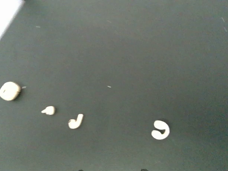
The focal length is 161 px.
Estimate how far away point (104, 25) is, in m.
0.406
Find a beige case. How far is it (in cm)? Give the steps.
Location: (9, 91)
Endpoints: (3, 99), (15, 83)
Size in pixels = sqrt((15 - 3)**2 + (99 - 83)**2) = 20 px
Physical size ~ 5.0 cm
Distance = focal length * physical size / size in pixels = 161 * 5.0 / 20 = 40.2 cm
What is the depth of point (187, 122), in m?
0.240
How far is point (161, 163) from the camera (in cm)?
23.0
